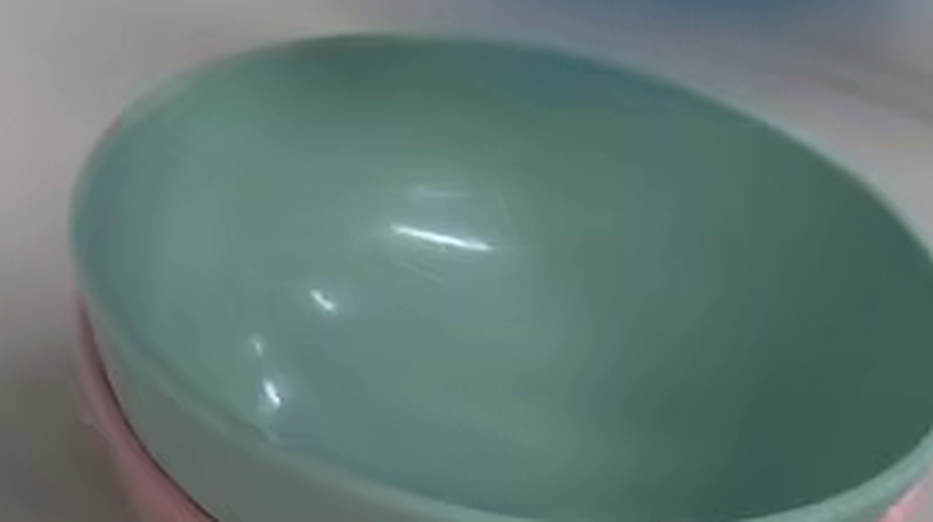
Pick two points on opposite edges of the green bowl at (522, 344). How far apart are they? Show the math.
Actual size ≈ 12.9 cm
Endpoints: (73, 212), (929, 464)
Size in pixels = √((929 - 73)² + (464 - 212)²) = 892 px
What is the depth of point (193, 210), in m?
0.23
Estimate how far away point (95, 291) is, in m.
0.19
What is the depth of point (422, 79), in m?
0.25
